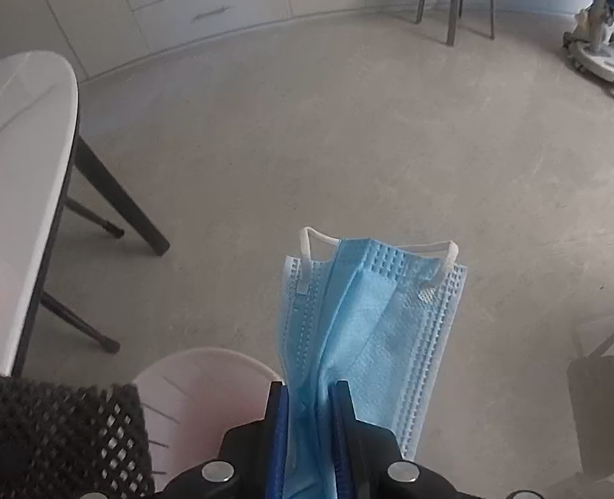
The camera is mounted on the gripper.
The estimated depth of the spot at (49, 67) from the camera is 0.49 metres.
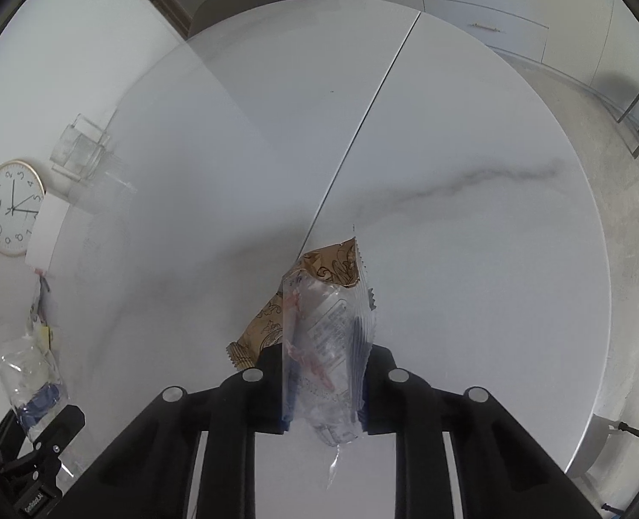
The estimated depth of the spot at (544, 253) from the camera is 0.12 metres.
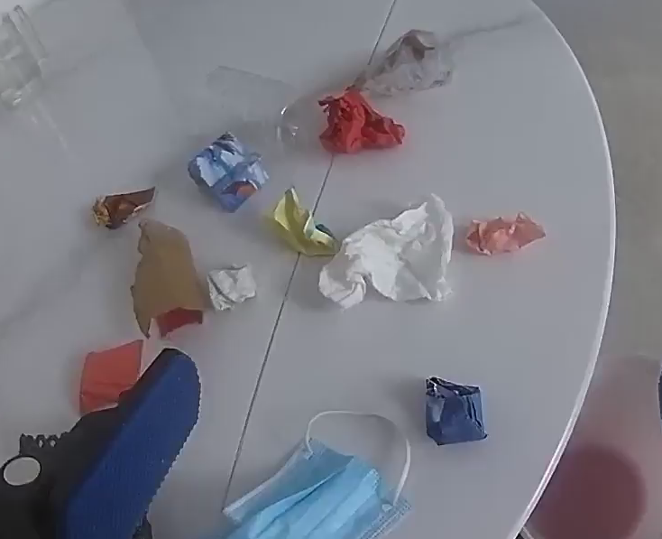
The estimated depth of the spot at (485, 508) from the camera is 0.31 metres.
